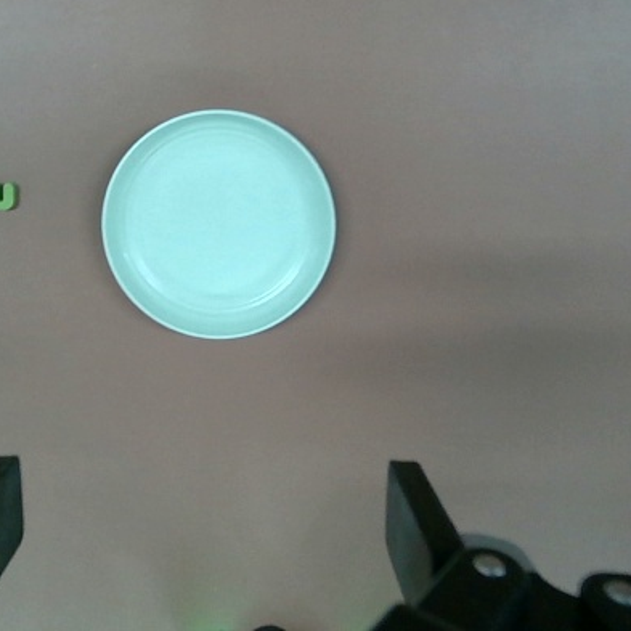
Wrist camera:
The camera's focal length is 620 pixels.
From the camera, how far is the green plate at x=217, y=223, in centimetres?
Somewhere near 55.2 cm.

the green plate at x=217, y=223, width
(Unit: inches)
Somewhere near 7.8 in.

